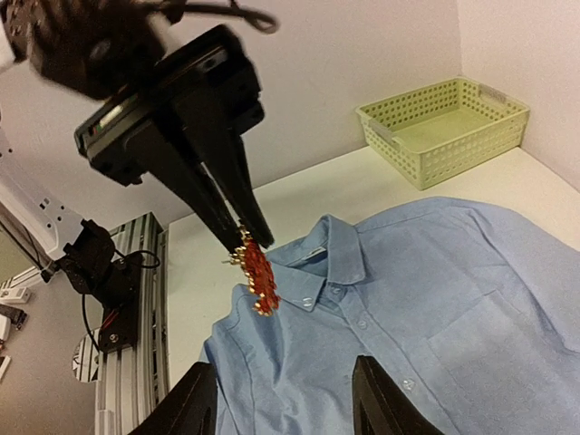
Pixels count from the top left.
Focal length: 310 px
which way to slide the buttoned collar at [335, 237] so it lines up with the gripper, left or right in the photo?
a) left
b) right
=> a) left
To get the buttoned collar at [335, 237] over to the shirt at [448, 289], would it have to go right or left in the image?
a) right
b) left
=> a) right
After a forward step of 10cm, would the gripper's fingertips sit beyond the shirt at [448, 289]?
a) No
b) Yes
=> a) No
